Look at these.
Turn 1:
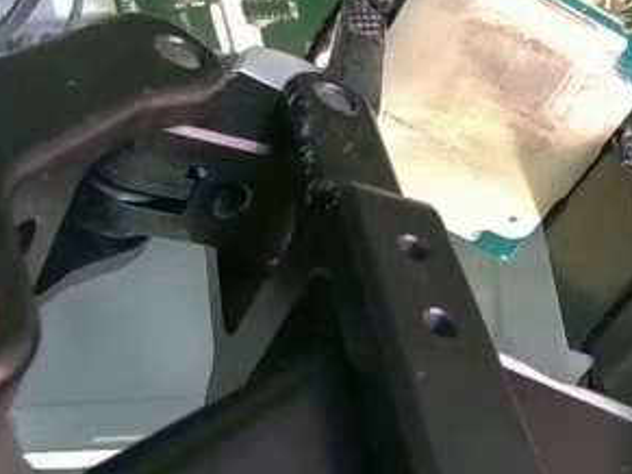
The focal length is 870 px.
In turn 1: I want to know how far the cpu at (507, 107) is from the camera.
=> It's about 140mm away.
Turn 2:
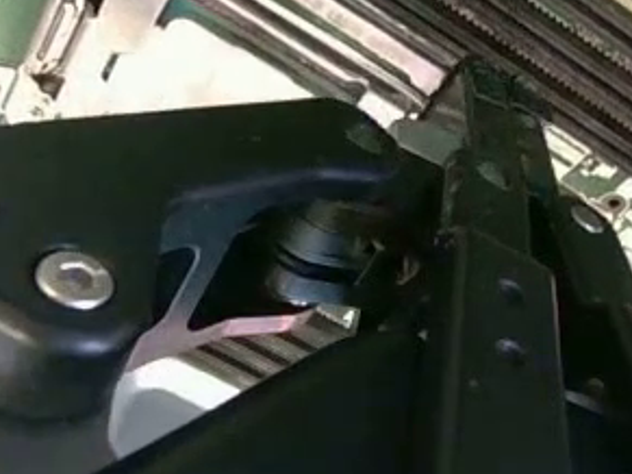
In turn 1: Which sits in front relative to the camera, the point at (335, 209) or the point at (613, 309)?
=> The point at (335, 209) is closer to the camera.
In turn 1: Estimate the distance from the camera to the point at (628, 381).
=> I'd say 110mm.
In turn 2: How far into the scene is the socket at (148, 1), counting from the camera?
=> The depth is 165mm.
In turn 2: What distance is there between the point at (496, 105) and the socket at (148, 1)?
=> I'd say 71mm.
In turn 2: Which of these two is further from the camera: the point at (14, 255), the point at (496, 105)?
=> The point at (496, 105).
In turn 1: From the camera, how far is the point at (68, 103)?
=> I'd say 89mm.
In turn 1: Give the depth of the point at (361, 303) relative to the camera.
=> That's 79mm.
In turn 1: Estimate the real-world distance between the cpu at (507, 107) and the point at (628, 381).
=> I get 51mm.
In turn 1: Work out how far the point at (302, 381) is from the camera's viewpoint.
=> About 77mm from the camera.
